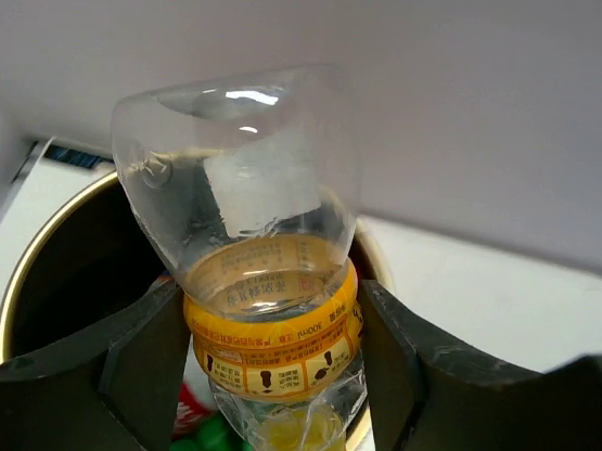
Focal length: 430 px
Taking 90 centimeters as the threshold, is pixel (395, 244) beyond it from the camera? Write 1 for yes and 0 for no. 0
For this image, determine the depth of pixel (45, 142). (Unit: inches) 23.1 inches
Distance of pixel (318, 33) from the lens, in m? 0.363 meters
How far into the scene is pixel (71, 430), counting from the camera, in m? 0.066 meters
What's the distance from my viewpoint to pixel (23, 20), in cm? 41.0 centimeters
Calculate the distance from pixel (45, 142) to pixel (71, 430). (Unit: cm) 62.9 centimeters
